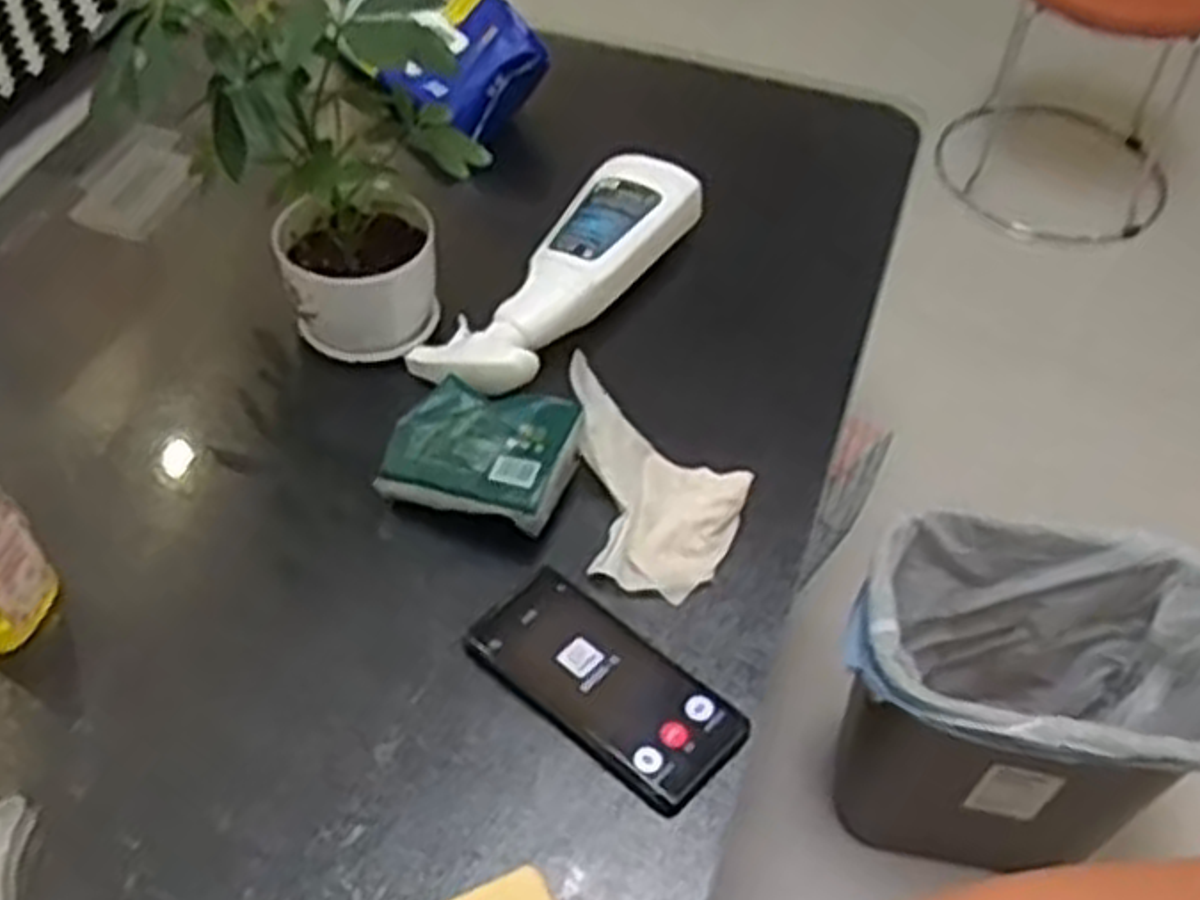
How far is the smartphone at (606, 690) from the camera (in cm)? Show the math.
Opposite edges: (505, 599), (714, 775)
Actual size parallel to the image plane ≈ 16.1 cm
Size in pixels = √((714 − 505)² + (775 − 599)²) = 273 px
Focal length ≈ 1200 px
Distance = focal length × actual size / size in pixels = 1200 × 16.1 / 273 = 70.8 cm
